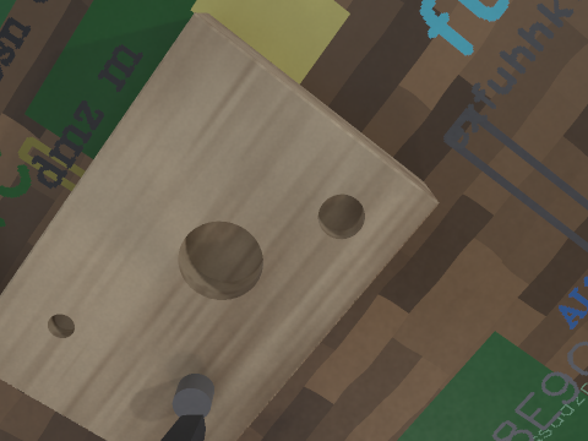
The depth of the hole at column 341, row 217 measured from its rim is 7 mm.
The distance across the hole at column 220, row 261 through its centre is 20 mm.
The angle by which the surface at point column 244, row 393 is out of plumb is 90°.
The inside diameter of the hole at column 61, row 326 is 6 mm.
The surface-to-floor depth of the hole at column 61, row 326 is 4 mm.
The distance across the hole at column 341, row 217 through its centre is 11 mm.
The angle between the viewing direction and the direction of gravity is 18°.
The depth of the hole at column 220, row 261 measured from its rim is 11 mm.
